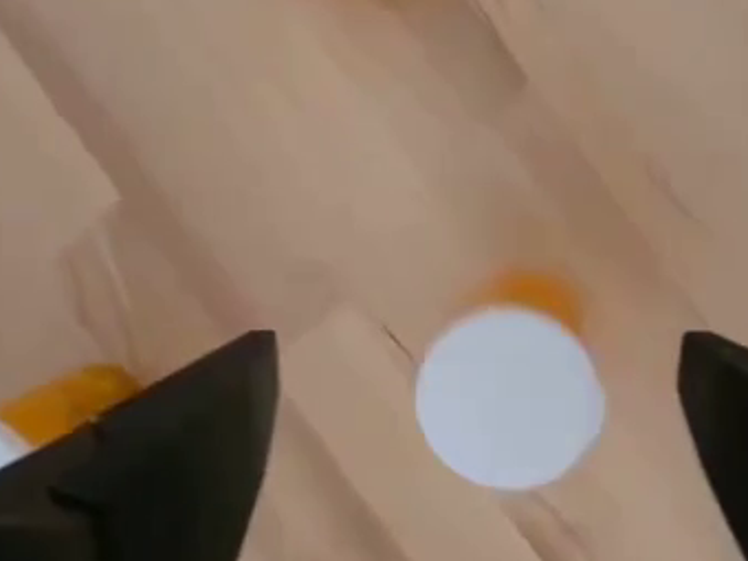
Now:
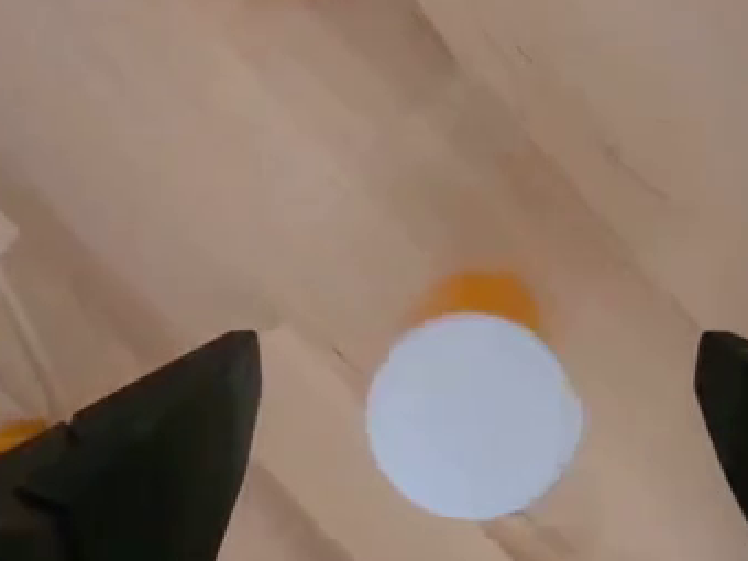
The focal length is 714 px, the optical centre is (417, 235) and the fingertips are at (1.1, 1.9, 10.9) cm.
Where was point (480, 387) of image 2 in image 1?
[518, 371]
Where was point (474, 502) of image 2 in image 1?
[508, 471]
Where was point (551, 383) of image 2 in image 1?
[578, 376]
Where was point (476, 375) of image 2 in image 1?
[515, 360]
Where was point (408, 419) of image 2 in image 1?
[452, 399]
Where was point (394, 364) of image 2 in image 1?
[442, 350]
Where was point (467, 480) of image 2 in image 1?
[503, 451]
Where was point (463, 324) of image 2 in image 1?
[506, 318]
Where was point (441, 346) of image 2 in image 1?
[485, 336]
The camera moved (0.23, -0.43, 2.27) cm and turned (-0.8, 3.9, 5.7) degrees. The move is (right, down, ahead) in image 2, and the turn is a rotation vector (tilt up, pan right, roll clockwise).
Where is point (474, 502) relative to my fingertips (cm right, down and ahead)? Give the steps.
Same point in image 1: (508, 471)
Lens distortion: small
With the camera's turn undone = (508, 471) rotated by (0.8, -3.9, -5.7) degrees = (481, 451)
Shift in y = 451 - 502 = -51 px
Pixels from centre = 451 - 235 = 216 px
Depth = (focal length · move down - pixels from centre · move ahead) / shift = (714 · (-0.43) - 216 · 2.27) / (-51) = (-307.02 - 490.32) / (-51) = -797.34 / (-51) = 15.6 cm
Right of the camera = (x - centre x) · depth / focal length = (474 - 417) · 15.6 / 714 = 1.2 cm
Down from the camera = (y - centre y) · depth / focal length = (502 - 235) · 15.6 / 714 = 5.8 cm
Offset = (right, down, depth) - fingertips = (1.2, 5.8, 15.6) - (1.1, 1.9, 10.9) = (0.1, 3.9, 4.7) cm
Would the fingertips close on that exact spot? no
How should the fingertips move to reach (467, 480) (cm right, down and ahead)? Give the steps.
Same point in image 1: (503, 451)
Lens distortion: small
With the camera's turn undone = (503, 451) rotated by (0.8, -3.9, -5.7) degrees = (474, 432)
Shift in y = 432 - 480 = -48 px
Pixels from centre = 432 - 235 = 197 px
Depth = (focal length · move down - pixels from centre · move ahead) / shift = (714 · (-0.43) - 197 · 2.27) / (-48) = (-307.02 - 447.19) / (-48) = -754.21 / (-48) = 15.7 cm
Right of the camera = (x - centre x) · depth / focal length = (467 - 417) · 15.7 / 714 = 1.1 cm
Down from the camera = (y - centre y) · depth / focal length = (480 - 235) · 15.7 / 714 = 5.4 cm
Offset = (right, down, depth) - fingertips = (1.1, 5.4, 15.7) - (1.1, 1.9, 10.9) = (0.0, 3.5, 4.8) cm
Would the fingertips close on that exact spot? no
